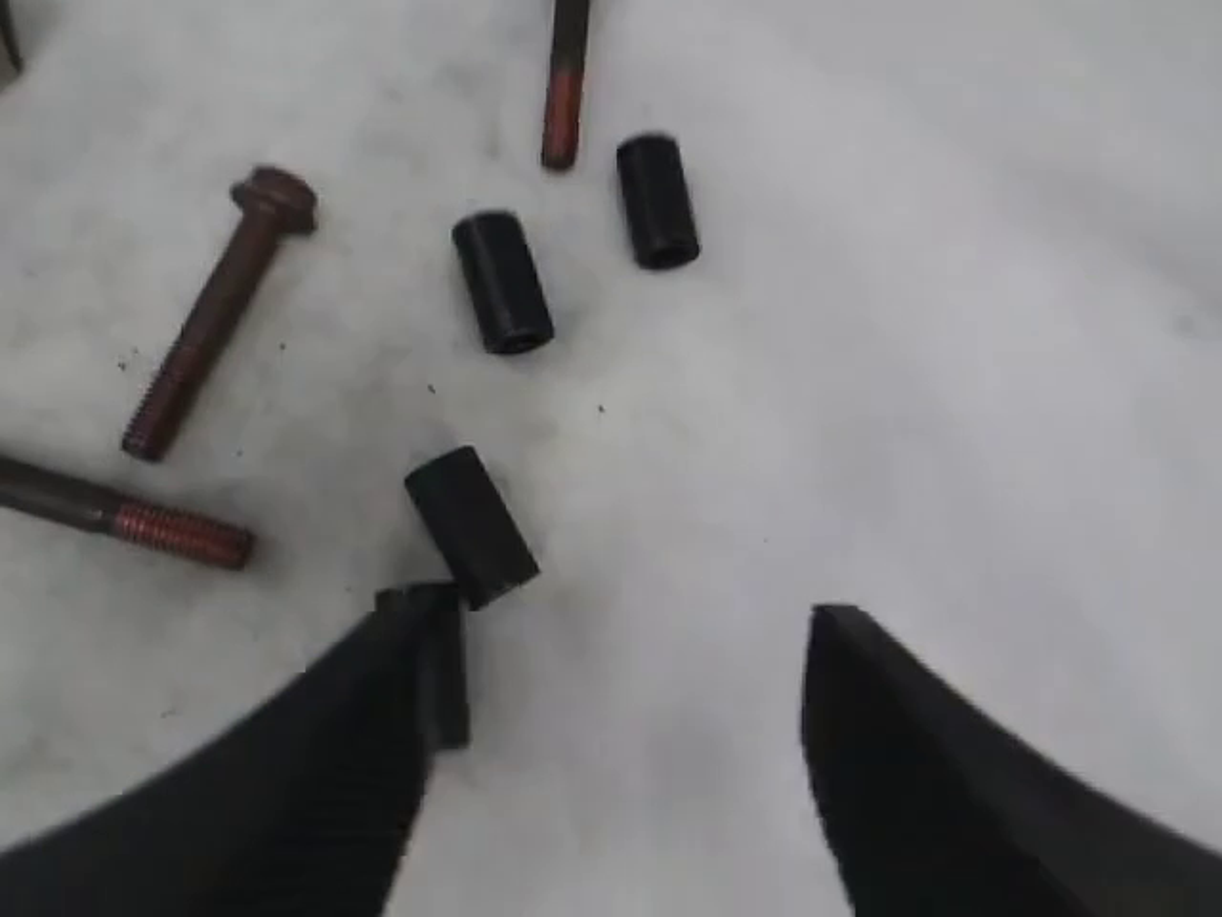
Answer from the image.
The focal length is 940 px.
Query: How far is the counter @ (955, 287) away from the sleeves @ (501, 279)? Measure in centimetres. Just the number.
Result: 14.0
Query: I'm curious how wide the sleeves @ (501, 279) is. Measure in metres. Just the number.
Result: 0.017
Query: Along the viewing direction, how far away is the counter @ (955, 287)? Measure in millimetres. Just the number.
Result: 282
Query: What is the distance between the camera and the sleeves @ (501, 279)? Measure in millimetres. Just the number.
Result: 228
